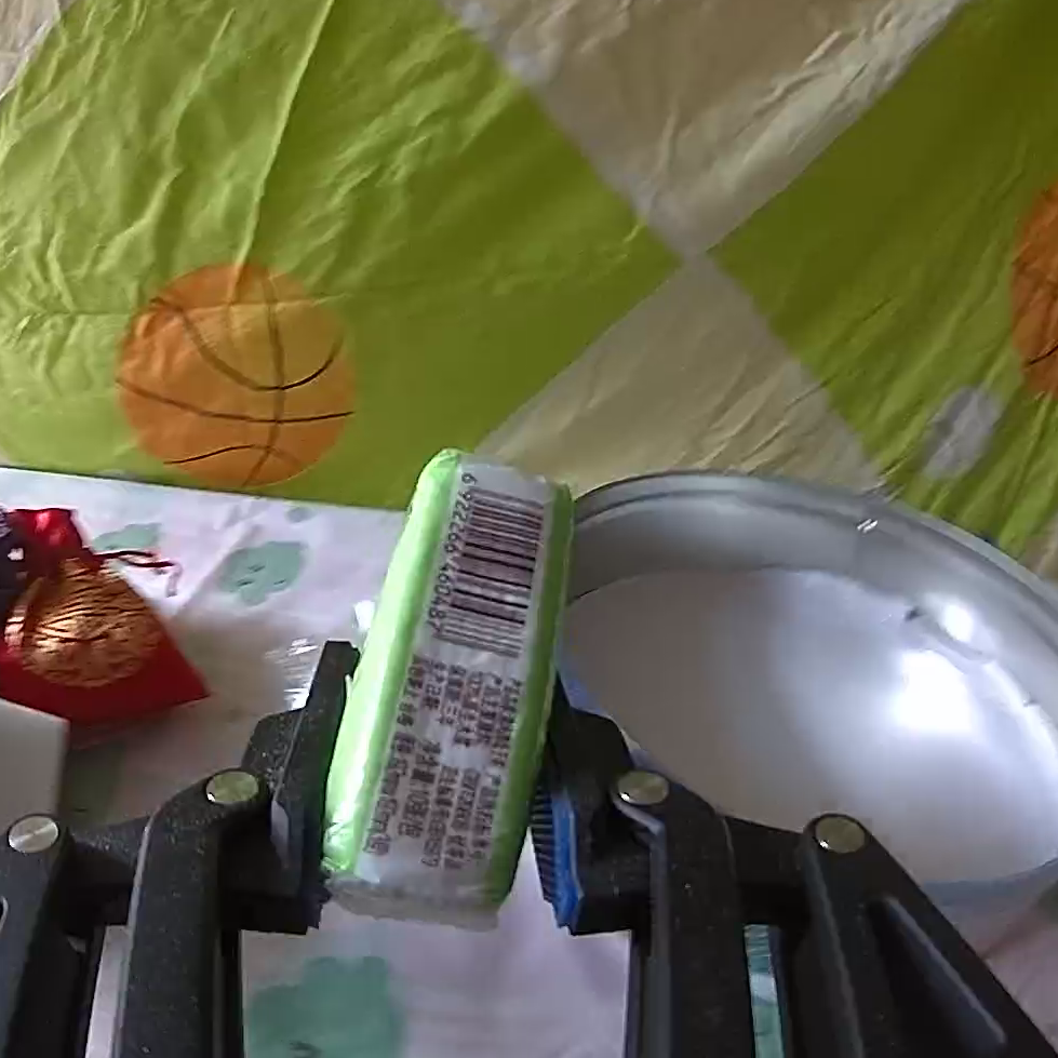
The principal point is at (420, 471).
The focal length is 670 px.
Measured from the camera, what are the coordinates of the green-wrapped tissue pack along x forward, y left, z up? Please use centimetres.

(8.0, -0.1, -3.4)

